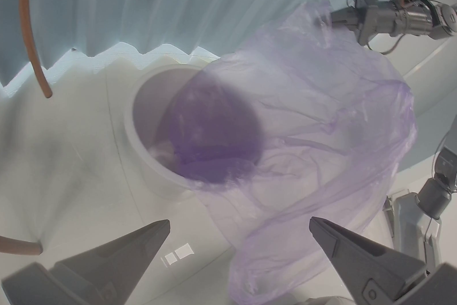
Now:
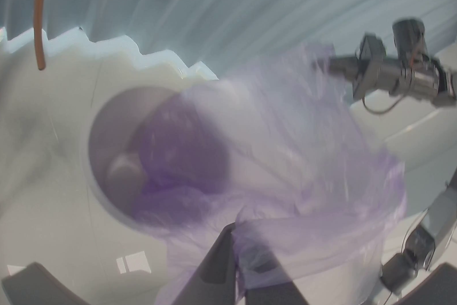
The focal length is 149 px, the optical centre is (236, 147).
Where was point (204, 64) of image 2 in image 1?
[202, 48]
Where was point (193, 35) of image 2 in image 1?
[185, 22]
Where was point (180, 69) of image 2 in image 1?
[180, 59]
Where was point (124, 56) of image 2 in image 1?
[125, 60]
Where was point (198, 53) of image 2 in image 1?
[195, 38]
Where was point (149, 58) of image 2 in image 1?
[149, 55]
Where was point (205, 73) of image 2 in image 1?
[205, 55]
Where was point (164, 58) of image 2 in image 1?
[163, 52]
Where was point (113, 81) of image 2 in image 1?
[123, 86]
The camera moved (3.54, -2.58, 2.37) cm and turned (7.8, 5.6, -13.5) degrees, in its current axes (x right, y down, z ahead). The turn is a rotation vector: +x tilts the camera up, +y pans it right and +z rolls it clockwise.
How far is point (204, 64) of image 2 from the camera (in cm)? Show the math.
Match in image 1: (202, 48)
Lens distortion: too large to triangulate
Estimated depth ≈ 71.6 cm
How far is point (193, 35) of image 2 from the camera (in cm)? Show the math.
Match in image 1: (185, 22)
Lens distortion: too large to triangulate
Estimated depth ≈ 52.0 cm
